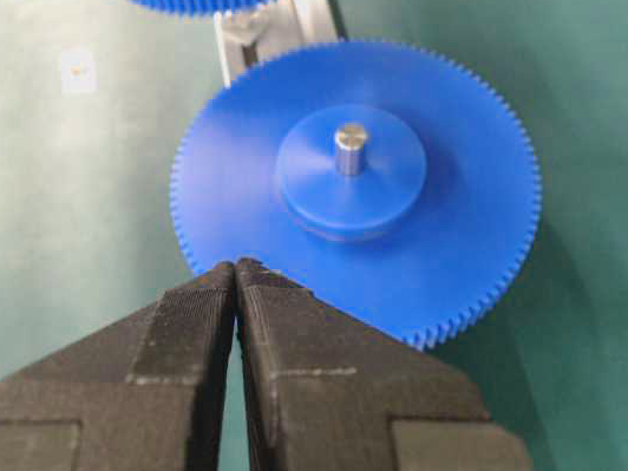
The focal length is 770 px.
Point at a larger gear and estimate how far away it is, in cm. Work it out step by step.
Pixel: (417, 244)
Opposite edges: (194, 123), (533, 236)
Size in pixels = √((533 - 194)² + (236 - 123)²) = 357 px
Real size ≈ 14.8 cm
Distance from the camera = focal length × real size / size in pixels = 770 × 14.8 / 357 = 31.9 cm
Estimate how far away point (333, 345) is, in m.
0.100
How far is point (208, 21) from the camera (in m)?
0.436
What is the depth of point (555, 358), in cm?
32.7
